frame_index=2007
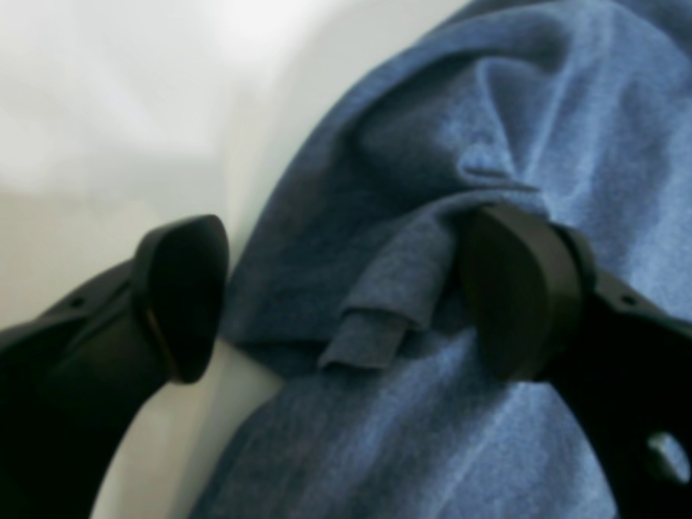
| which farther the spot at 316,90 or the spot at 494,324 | The spot at 316,90. |
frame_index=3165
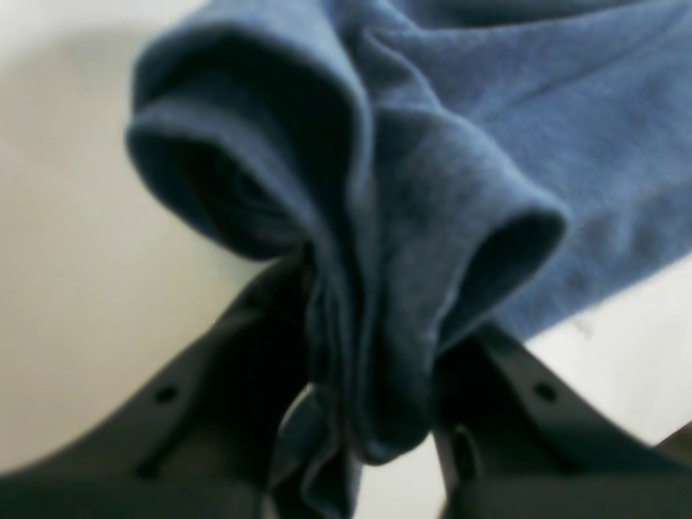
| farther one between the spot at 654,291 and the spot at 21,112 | The spot at 654,291. |
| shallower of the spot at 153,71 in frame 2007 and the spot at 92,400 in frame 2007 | The spot at 92,400 in frame 2007. |
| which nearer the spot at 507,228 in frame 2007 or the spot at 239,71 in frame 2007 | The spot at 507,228 in frame 2007. |
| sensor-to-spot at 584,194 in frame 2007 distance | 129 mm. |
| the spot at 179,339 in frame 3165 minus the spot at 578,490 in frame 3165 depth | 88 mm. |
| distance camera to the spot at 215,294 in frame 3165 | 130 mm. |
